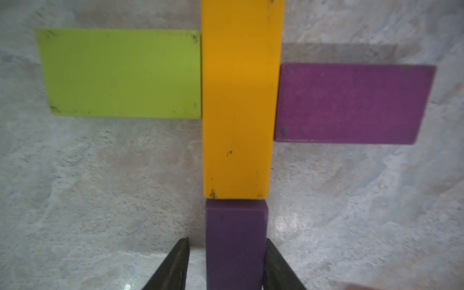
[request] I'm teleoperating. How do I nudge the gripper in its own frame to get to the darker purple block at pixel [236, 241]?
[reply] 0.2 inches right, 0.8 inches up, 0.5 inches back
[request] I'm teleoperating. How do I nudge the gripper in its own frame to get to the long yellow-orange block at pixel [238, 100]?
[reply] 0.2 inches right, 3.0 inches up, 0.0 inches forward
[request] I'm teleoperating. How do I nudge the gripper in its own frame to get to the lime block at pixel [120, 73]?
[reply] 1.5 inches left, 3.4 inches up, 0.2 inches forward
